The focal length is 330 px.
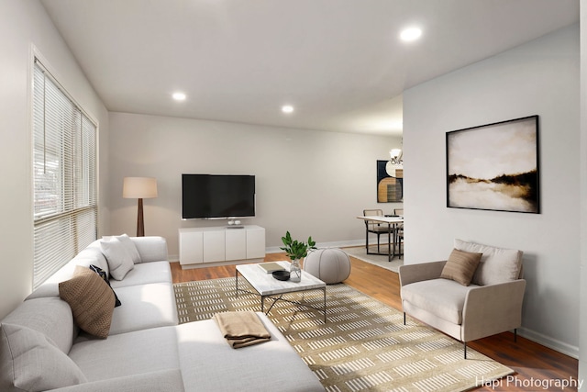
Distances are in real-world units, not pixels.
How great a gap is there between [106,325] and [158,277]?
122 centimetres

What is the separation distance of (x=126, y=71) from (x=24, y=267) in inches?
92.4

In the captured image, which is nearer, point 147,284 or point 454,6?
point 454,6

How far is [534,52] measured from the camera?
281cm

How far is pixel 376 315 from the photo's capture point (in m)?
3.32

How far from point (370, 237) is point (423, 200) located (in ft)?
11.9

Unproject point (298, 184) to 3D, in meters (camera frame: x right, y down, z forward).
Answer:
(0.11, -0.23, 6.83)

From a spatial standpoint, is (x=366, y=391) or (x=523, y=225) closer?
(x=366, y=391)

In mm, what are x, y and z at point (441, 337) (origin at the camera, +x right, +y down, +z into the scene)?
(1272, 1213, 2814)

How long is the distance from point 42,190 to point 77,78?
150 cm

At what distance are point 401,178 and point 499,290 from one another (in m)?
5.58

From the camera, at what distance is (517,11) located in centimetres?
235

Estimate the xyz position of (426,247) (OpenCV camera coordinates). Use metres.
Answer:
(1.60, 0.62, 3.93)

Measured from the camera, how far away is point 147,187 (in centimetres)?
499

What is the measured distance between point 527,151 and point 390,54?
58.9 inches

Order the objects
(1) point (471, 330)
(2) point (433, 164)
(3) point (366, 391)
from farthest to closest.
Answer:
1. (2) point (433, 164)
2. (1) point (471, 330)
3. (3) point (366, 391)

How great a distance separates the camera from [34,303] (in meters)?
1.77

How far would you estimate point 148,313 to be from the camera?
2279 millimetres

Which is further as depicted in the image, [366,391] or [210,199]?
[210,199]

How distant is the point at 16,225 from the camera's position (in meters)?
1.89

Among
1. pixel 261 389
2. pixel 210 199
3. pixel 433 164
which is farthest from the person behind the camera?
pixel 210 199

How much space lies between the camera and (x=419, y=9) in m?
2.33

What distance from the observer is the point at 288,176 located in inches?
265
